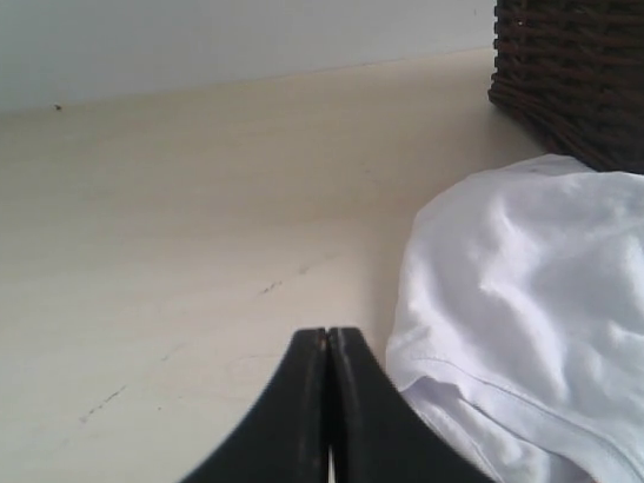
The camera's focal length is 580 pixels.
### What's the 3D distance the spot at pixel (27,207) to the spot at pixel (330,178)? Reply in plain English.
distance from the spot at pixel (27,207) to the spot at pixel (330,178) is roughly 25.5 centimetres

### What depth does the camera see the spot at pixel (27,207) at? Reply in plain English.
As far as I can tell, the spot at pixel (27,207) is 49.0 centimetres from the camera.

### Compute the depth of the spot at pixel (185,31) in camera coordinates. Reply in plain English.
From the viewpoint of this photo, the spot at pixel (185,31) is 61.7 centimetres away.

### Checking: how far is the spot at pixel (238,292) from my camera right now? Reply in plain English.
Seen from the camera, the spot at pixel (238,292) lies at a depth of 37.9 centimetres.

